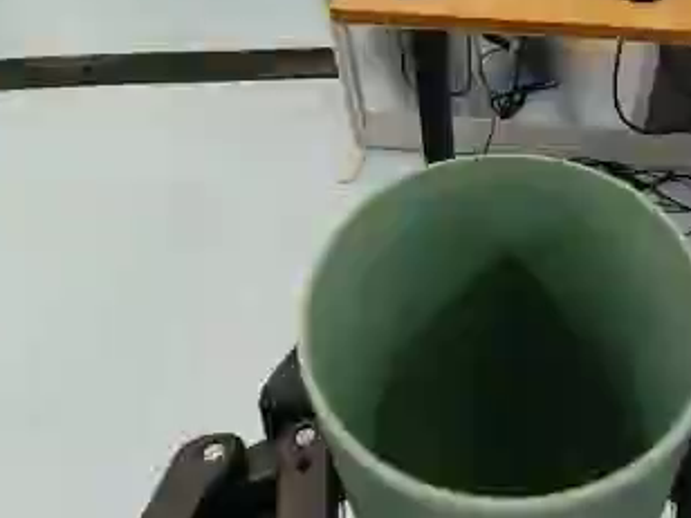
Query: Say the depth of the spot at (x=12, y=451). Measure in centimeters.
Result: Maybe 119.2 centimeters.
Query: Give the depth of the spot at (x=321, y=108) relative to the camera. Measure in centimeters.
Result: Looks like 185.2 centimeters.
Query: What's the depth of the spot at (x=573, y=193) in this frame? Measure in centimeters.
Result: Depth: 11.0 centimeters.
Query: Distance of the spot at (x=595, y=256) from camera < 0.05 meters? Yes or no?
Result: no
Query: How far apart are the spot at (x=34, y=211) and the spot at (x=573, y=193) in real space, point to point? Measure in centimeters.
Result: 182.1 centimeters or so.
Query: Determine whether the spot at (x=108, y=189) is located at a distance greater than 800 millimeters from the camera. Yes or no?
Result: yes
